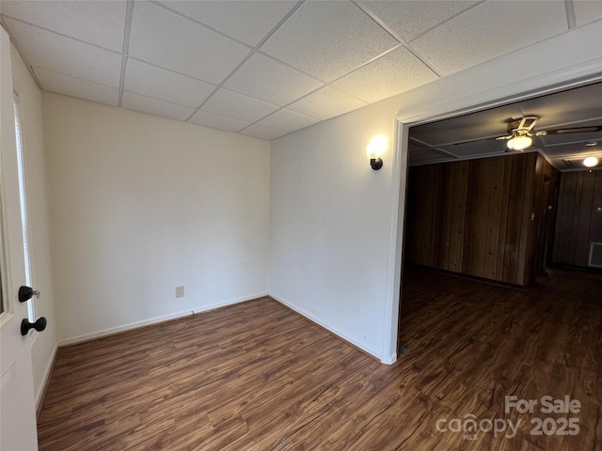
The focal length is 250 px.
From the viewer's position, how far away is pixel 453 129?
3.15 m

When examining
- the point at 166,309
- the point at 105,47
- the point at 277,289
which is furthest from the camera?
the point at 277,289

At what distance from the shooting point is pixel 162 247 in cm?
304

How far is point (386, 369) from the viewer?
230cm

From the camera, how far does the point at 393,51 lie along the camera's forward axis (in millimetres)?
1608

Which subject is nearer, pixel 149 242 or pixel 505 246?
pixel 149 242

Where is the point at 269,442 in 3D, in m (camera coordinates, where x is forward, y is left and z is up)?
(1.57, 0.20, -1.35)

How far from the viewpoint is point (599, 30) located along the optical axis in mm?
1317

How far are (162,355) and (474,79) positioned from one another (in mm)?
3519

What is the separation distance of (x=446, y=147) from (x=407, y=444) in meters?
4.13

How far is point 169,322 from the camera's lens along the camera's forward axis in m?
3.09

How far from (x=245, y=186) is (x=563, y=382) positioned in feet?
12.8

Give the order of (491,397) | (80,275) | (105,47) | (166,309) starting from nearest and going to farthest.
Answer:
(105,47) → (491,397) → (80,275) → (166,309)

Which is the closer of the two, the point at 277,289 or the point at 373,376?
the point at 373,376

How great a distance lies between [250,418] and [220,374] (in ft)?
1.89

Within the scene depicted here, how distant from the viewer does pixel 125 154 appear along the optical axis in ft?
8.96

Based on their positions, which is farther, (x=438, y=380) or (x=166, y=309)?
(x=166, y=309)

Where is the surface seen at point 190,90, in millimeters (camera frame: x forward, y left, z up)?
(2225, 981, 1198)

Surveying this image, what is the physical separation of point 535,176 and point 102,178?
6367mm

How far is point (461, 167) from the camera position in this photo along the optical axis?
16.9ft

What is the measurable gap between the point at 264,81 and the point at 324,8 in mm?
852

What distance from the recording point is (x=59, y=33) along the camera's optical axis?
1495 millimetres

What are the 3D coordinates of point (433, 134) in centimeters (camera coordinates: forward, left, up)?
(342, -180, 124)
